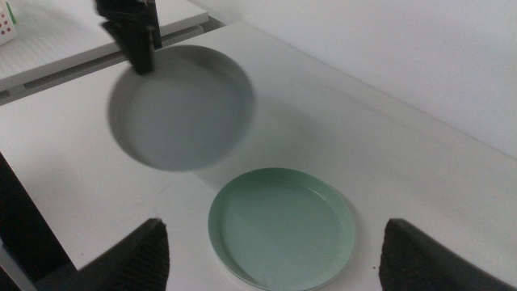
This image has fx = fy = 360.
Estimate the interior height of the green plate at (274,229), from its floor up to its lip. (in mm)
13mm
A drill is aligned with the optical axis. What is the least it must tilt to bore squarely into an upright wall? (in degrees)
42 degrees
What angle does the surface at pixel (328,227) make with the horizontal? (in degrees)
1 degree
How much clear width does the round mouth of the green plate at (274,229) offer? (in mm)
167mm
